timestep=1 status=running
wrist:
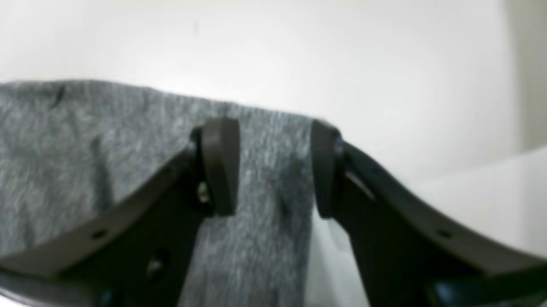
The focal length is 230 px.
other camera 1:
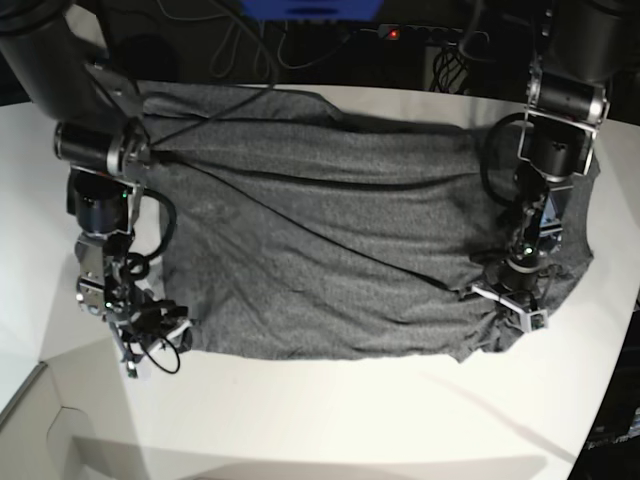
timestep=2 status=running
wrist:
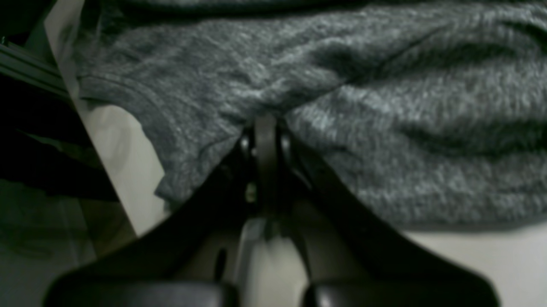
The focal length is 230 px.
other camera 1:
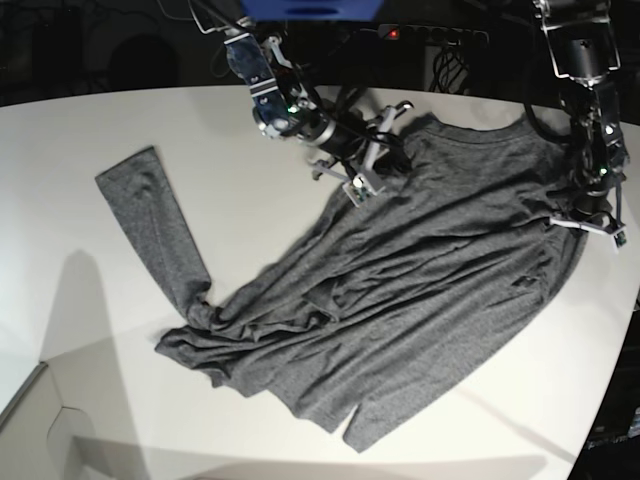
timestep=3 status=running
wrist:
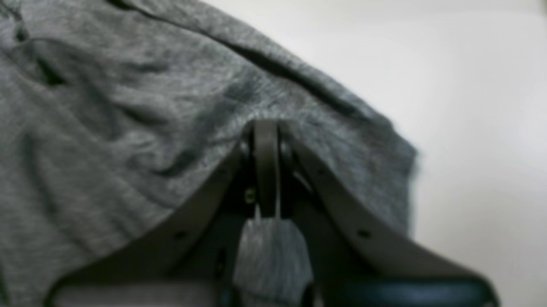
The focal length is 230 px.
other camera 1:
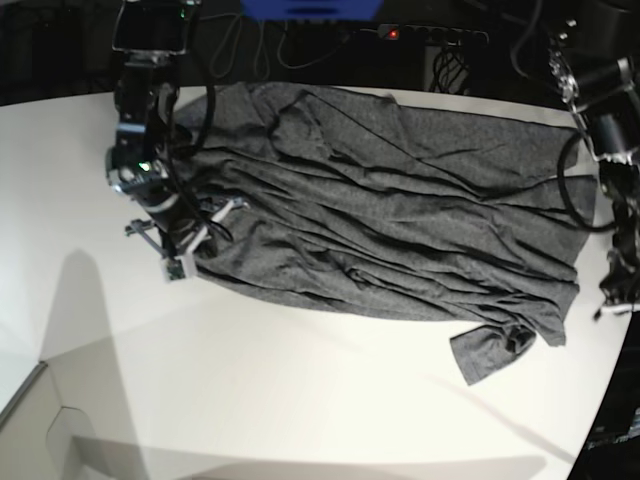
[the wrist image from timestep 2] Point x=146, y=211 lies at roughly 19 centimeters from the camera.
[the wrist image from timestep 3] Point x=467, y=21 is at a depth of 17 centimeters.
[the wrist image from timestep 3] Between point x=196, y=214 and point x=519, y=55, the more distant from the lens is point x=519, y=55.
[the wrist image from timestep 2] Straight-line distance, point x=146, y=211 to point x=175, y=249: 17 centimeters.
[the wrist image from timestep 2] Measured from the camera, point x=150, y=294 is 4 centimeters away.
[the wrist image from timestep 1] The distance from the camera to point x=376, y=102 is 16 centimeters.
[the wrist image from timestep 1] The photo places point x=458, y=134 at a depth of 15 centimeters.
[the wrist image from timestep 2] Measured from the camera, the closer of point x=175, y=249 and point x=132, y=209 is point x=175, y=249.
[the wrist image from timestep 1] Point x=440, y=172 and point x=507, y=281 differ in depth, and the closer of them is point x=507, y=281.
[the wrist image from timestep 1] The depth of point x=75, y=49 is 22 centimeters.
